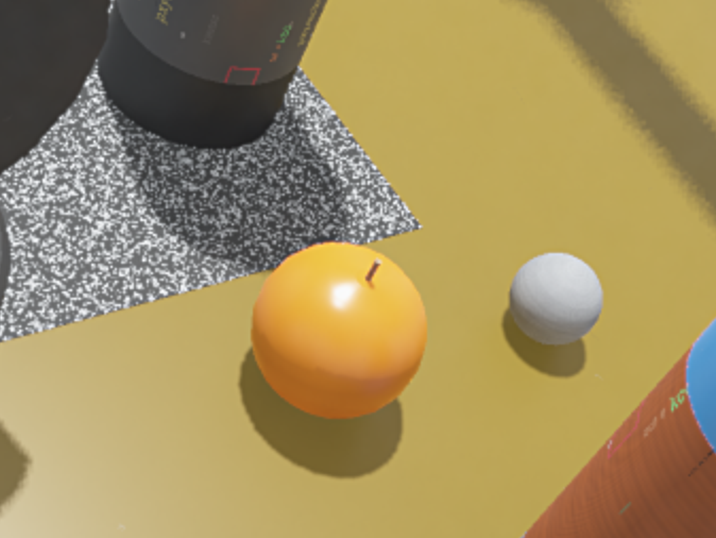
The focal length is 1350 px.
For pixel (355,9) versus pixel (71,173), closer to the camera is pixel (71,173).
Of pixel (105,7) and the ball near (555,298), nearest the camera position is pixel (105,7).
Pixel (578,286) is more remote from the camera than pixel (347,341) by 9.0 cm.
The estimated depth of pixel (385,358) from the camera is 49.0 cm.
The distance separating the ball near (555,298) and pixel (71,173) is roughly 21.0 cm.
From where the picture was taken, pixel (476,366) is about 57.7 cm away.
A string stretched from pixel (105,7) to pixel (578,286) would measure 26.6 cm.
